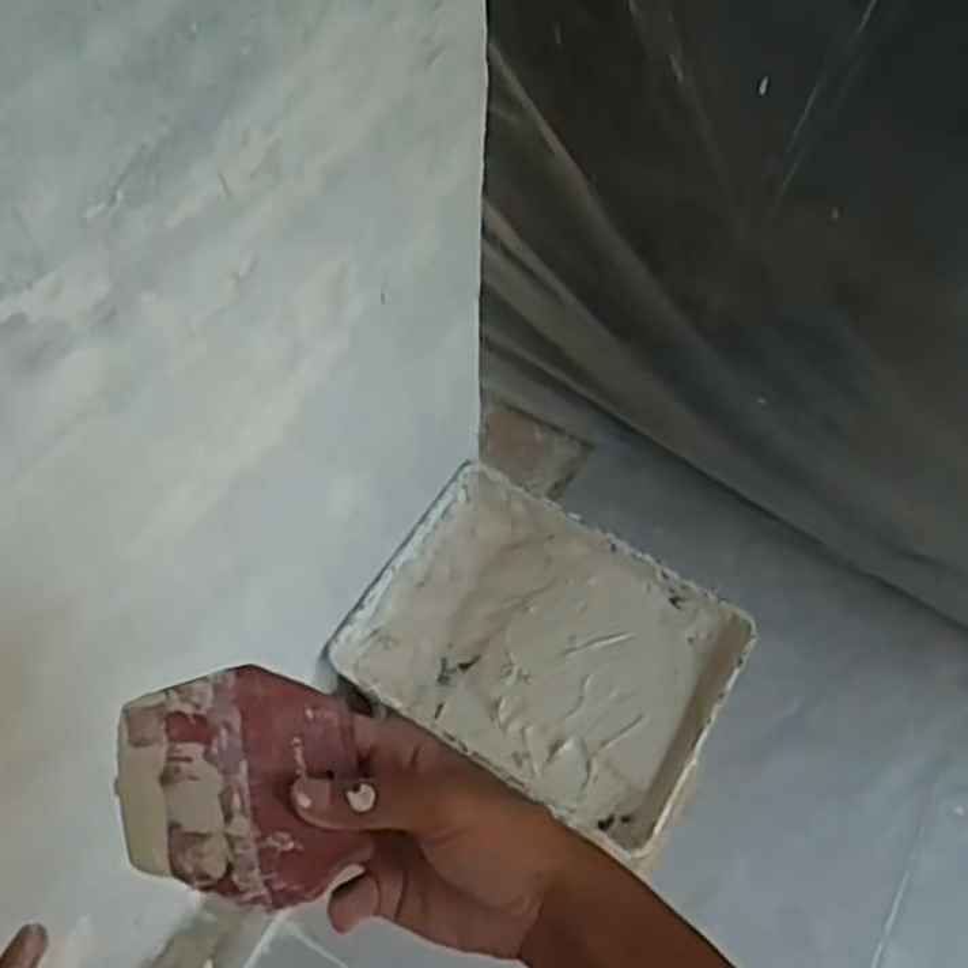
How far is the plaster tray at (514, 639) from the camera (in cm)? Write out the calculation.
Opposite edges: (394, 552), (701, 748)
Physical span: about 37.5 cm
Span in the image = sqrt((701 - 394)^2 + (748 - 552)^2) = 364 px
Focal length: about 990 px
Depth = focal length * physical span / span in the image = 990 * 37.5 / 364 = 102.0 cm
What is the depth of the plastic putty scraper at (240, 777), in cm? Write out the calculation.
Opposite edges: (116, 774), (355, 774)
Physical span: about 9.3 cm
Span in the image = 355 - 116 = 239 px
Depth = focal length * physical span / span in the image = 990 * 9.3 / 239 = 38.5 cm
